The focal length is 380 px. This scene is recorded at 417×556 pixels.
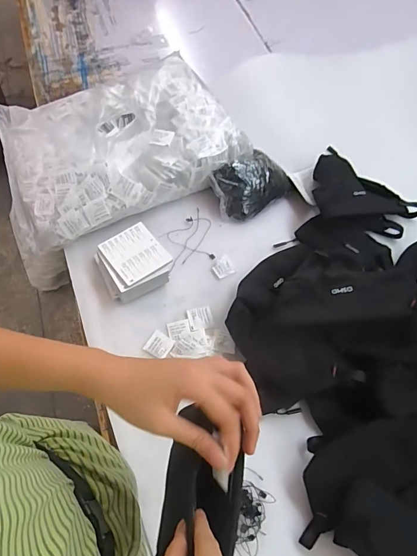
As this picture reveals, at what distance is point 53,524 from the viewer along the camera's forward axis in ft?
0.827

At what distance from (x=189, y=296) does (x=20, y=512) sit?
479 millimetres

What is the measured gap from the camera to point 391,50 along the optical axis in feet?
3.553

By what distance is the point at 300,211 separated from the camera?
79.8cm

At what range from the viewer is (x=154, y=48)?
1086 millimetres

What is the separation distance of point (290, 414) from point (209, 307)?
0.723ft

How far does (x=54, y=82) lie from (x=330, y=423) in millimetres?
985

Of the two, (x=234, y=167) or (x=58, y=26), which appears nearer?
(x=234, y=167)

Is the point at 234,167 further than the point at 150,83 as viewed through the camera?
No

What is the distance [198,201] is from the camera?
2.543 feet

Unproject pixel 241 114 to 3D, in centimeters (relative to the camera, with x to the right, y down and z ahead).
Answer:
(7.9, -42.5, 110.6)

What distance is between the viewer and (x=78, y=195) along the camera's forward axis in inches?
26.68

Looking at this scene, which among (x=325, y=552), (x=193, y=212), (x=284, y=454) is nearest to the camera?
(x=325, y=552)

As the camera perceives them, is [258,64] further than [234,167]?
Yes

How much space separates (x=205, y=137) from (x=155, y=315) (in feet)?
1.155

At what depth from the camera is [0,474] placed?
8.76 inches

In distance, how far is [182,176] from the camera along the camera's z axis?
0.732m

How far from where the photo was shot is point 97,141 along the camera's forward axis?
718 mm

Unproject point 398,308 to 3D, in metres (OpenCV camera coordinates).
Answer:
(0.250, 0.045, 0.543)

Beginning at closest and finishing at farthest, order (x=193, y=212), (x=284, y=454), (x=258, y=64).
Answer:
(x=284, y=454) < (x=193, y=212) < (x=258, y=64)

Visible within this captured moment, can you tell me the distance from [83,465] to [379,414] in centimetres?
40.0

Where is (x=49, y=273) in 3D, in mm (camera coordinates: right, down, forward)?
(-631, -17, 1456)

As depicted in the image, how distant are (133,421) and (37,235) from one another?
511mm
